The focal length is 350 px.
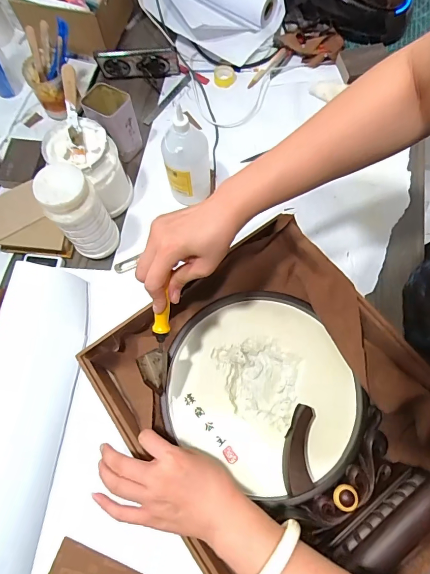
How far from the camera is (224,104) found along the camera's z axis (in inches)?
34.85

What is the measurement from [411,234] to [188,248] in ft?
1.576

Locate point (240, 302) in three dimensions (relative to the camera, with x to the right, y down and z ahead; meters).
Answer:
(0.039, 0.024, 0.536)

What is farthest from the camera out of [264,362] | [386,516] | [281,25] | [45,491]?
[281,25]

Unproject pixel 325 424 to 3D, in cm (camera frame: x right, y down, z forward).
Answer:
(15.2, 18.9, 48.1)

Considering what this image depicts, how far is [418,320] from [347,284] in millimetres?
113

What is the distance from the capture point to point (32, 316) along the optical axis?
605 mm

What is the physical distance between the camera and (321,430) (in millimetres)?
481

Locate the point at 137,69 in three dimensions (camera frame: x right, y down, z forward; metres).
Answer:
(-0.183, -0.511, 0.823)

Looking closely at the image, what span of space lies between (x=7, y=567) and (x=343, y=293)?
24.29 inches

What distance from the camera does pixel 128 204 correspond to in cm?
69.5

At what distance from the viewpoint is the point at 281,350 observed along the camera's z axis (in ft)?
1.695

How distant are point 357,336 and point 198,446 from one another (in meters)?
0.263

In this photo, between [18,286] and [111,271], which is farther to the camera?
[111,271]

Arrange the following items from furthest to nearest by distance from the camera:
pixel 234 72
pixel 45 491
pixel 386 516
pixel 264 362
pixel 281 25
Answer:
pixel 281 25
pixel 234 72
pixel 45 491
pixel 264 362
pixel 386 516

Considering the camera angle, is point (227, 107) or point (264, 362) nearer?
point (264, 362)

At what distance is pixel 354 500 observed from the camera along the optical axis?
1.406 ft

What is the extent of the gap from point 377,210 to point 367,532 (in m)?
0.527

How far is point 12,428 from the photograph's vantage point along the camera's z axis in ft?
1.924

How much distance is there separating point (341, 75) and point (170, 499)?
0.933m

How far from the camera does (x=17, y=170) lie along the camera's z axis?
0.702 meters

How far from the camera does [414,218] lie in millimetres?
650

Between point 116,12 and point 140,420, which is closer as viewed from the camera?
point 140,420
